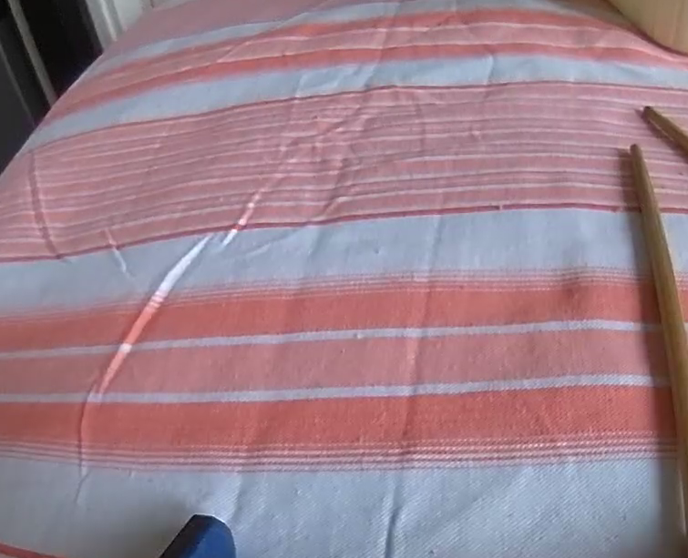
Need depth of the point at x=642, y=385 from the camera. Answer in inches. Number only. 4.5
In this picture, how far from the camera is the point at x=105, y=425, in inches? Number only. 5.4
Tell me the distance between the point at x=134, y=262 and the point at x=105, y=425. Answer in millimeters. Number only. 61
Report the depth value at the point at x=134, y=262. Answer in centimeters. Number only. 17.9
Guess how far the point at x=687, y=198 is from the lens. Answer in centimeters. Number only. 15.5
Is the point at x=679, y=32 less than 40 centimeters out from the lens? Yes
